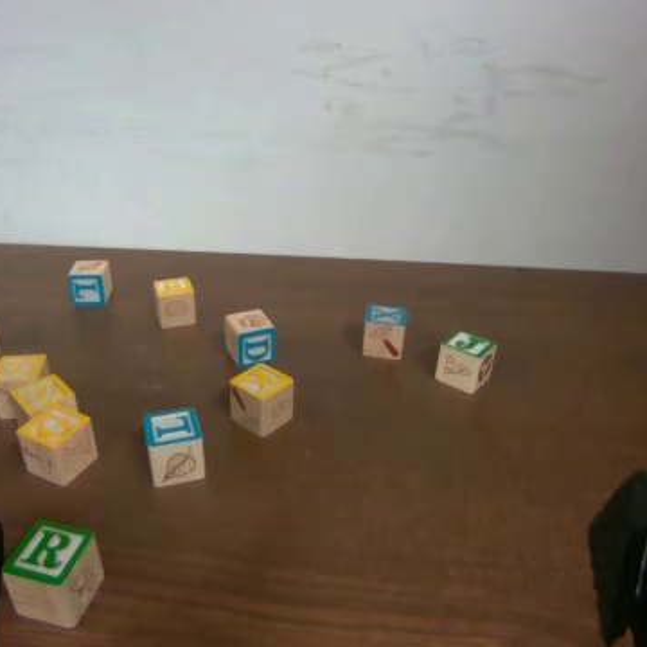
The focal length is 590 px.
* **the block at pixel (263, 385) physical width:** 4 centimeters
